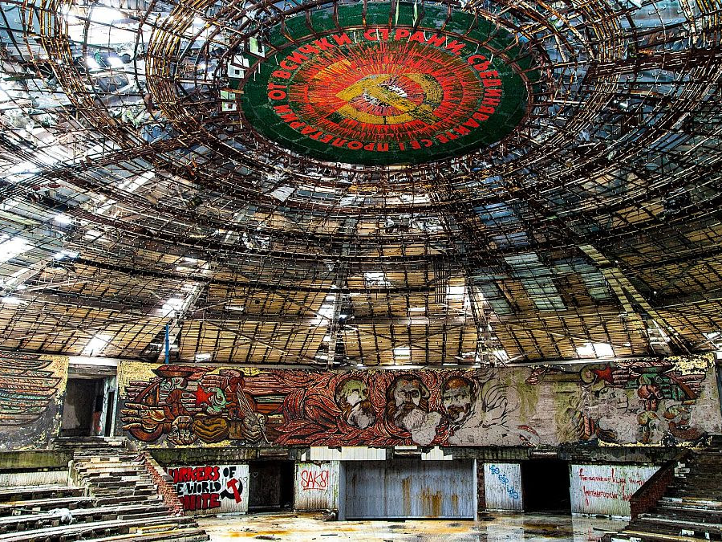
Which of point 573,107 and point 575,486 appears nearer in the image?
point 573,107

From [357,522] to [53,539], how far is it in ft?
54.5

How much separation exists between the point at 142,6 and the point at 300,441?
26.6m

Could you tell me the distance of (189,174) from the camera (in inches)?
848

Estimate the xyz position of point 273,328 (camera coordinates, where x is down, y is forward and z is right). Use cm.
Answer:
(313, 3634, -476)

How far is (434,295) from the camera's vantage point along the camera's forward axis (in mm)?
34030

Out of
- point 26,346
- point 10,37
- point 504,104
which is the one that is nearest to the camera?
point 10,37

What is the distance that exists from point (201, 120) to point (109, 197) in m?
6.60

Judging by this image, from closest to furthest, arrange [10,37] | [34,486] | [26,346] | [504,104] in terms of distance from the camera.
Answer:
1. [10,37]
2. [504,104]
3. [34,486]
4. [26,346]

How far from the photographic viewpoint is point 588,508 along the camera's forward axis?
1350 inches

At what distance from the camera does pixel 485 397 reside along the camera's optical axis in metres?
36.1

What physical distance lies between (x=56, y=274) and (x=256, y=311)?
995 cm

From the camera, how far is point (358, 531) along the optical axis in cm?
3017

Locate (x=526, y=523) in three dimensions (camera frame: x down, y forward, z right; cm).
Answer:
(1207, 3163, 792)

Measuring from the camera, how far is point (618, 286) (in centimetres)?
3076

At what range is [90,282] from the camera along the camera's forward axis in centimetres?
3026

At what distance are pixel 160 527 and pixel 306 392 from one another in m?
13.3

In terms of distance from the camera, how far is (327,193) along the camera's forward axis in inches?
932

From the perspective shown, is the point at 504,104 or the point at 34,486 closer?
the point at 504,104

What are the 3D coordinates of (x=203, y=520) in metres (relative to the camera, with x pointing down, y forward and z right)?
(12.19, 32.83, -7.69)

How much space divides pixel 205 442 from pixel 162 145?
67.1 ft

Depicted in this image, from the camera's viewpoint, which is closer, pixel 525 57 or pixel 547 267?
pixel 525 57

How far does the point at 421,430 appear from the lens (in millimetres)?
36357
